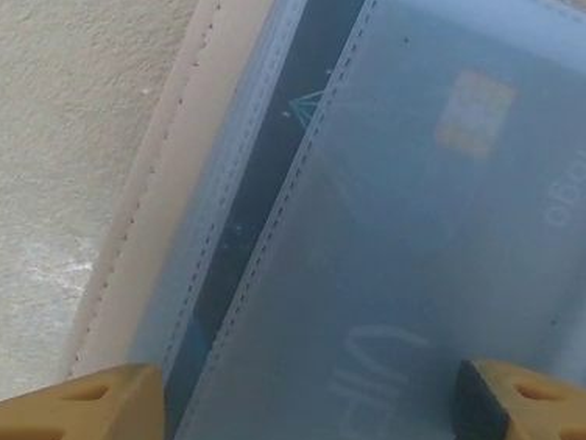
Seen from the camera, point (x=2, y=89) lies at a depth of 0.105 metres.
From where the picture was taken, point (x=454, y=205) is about 0.090 metres away.
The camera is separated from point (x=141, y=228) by 0.106 metres.
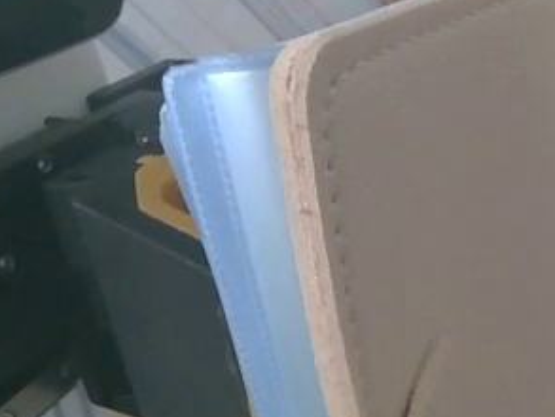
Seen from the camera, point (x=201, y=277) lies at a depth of 0.138 metres.
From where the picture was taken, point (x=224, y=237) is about 0.100 metres away.
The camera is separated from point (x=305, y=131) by 0.074 metres.
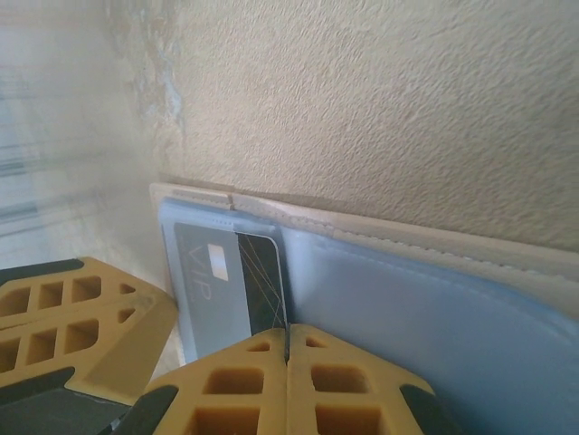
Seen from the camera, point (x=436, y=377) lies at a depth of 0.069 metres.
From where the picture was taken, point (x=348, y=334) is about 0.085 metres away.
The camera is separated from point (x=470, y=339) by 0.063 metres.
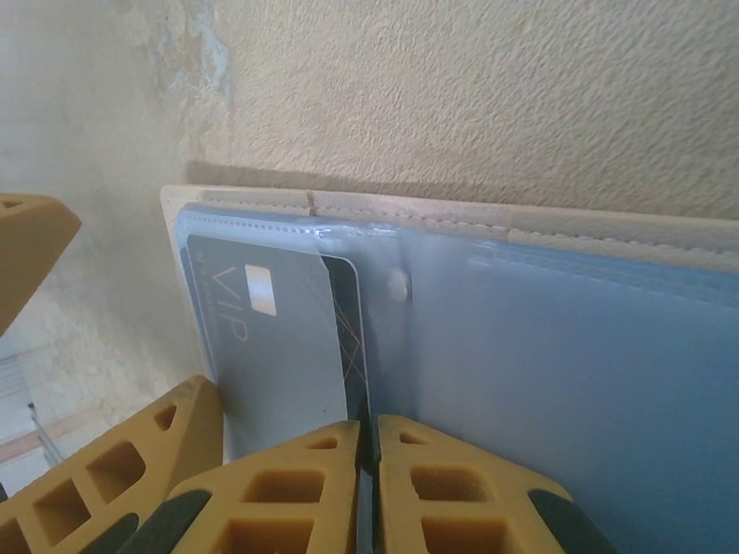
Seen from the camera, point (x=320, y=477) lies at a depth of 0.071 metres.
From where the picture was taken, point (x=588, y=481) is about 0.066 metres away.
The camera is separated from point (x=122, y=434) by 0.106 metres.
